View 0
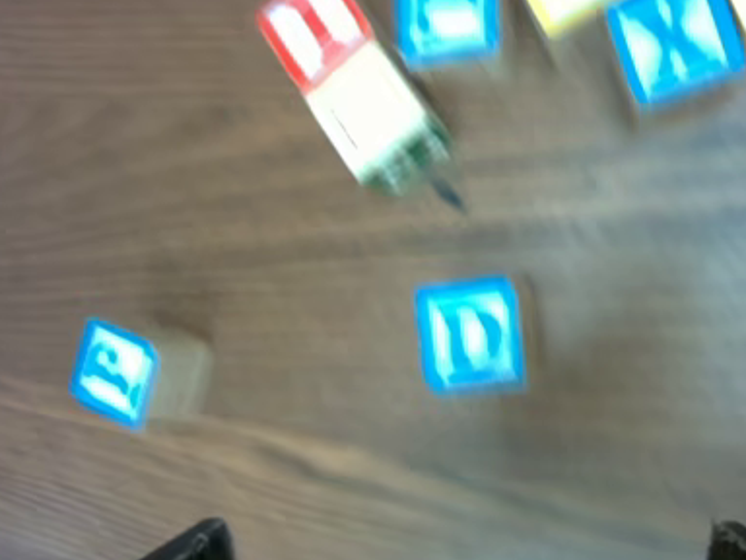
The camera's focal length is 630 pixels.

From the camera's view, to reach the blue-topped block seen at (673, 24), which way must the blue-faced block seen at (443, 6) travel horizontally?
right
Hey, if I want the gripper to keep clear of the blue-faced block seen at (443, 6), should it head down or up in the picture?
down
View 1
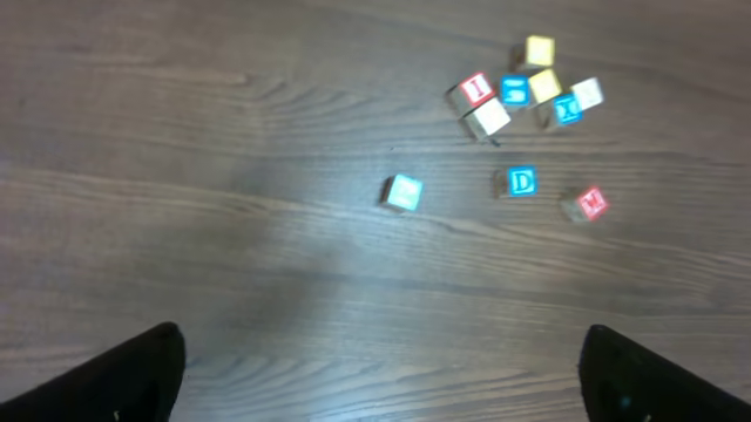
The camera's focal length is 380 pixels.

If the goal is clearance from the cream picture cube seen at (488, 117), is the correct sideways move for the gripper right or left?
left
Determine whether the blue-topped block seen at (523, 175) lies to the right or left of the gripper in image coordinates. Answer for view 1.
right
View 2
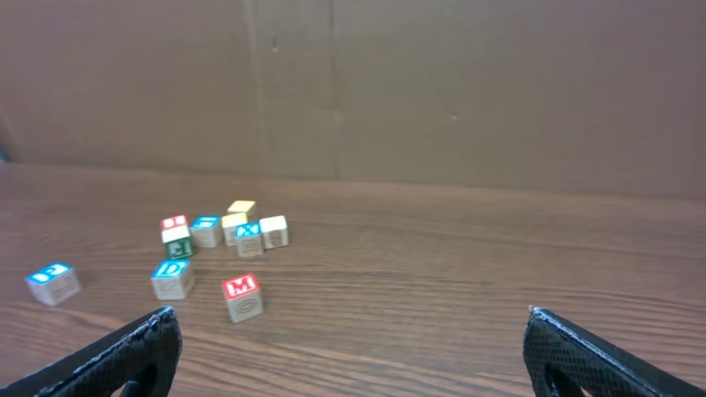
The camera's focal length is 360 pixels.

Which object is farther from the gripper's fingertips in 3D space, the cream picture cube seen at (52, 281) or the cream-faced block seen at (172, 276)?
cream picture cube
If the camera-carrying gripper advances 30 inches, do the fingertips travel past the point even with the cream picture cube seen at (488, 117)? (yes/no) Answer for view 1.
Yes.
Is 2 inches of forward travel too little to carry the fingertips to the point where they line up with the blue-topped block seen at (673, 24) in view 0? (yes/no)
Yes.
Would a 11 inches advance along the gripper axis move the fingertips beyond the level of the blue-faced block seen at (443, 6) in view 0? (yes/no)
Yes.
